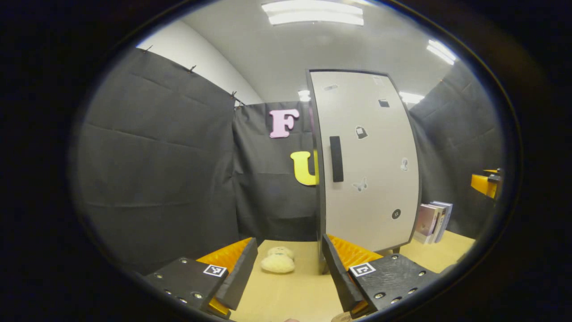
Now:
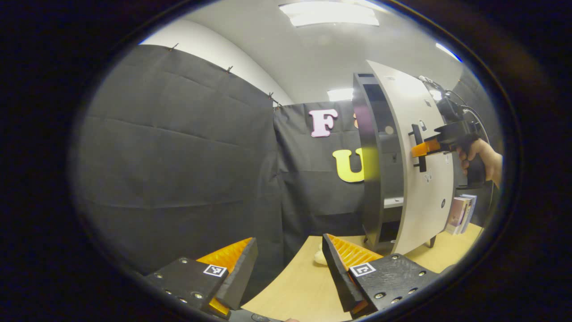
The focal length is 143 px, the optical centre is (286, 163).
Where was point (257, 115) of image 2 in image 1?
[215, 115]
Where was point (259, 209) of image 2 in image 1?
[213, 212]
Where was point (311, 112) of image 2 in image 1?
[271, 112]
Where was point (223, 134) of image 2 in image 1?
[176, 135]
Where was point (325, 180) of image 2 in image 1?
[281, 182]
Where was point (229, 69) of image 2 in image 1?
[192, 68]
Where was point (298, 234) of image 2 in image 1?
[256, 237]
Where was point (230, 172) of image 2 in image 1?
[181, 174]
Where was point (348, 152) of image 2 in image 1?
[307, 153]
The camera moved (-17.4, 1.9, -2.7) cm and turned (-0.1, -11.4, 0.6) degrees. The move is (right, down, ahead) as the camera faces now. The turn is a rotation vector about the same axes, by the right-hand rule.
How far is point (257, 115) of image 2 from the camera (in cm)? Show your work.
Same point in image 1: (215, 115)
Lens distortion: too large to triangulate
Depth by eye ≈ 148.3 cm
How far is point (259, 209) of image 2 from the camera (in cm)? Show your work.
Same point in image 1: (213, 212)
Lens distortion: too large to triangulate
Depth by eye ≈ 124.9 cm
